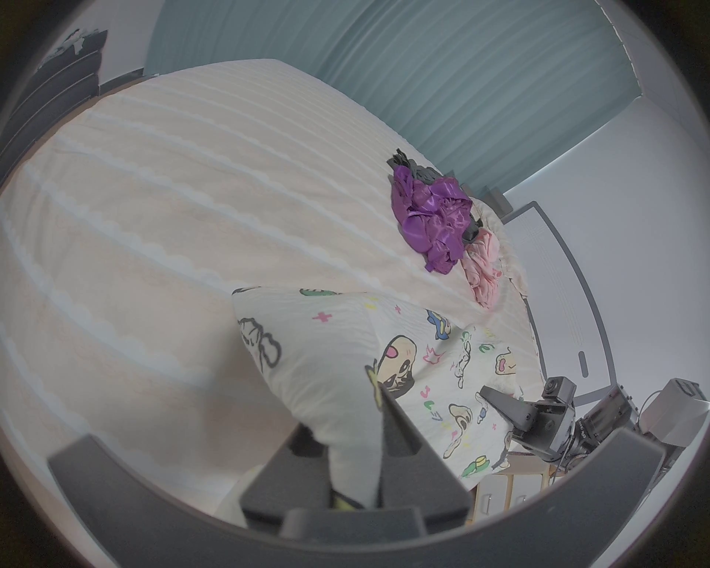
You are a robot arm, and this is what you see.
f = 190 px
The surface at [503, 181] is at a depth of 1.38 metres.
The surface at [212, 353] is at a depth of 0.12 metres.
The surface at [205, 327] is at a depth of 0.12 metres.
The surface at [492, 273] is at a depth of 0.43 metres.
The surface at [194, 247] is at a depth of 0.14 metres.
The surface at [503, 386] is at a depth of 0.14 metres.
